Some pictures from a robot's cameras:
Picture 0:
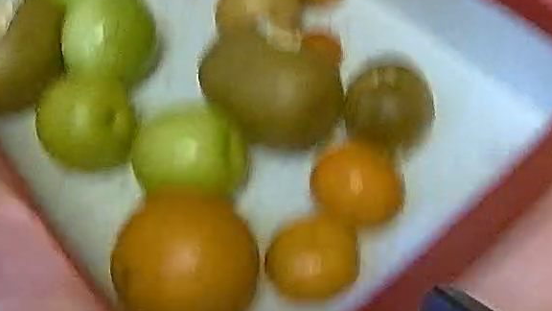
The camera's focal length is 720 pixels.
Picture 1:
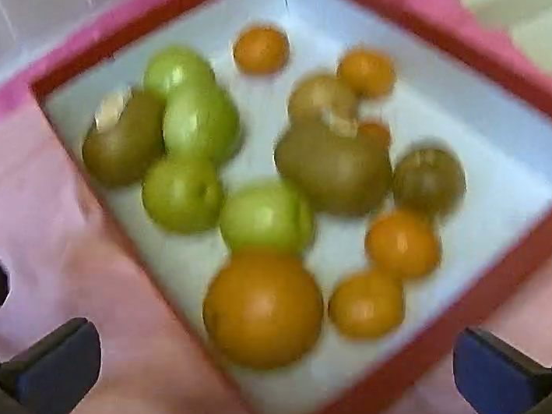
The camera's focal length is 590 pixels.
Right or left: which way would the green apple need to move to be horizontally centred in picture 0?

Right.

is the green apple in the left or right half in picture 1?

Left.

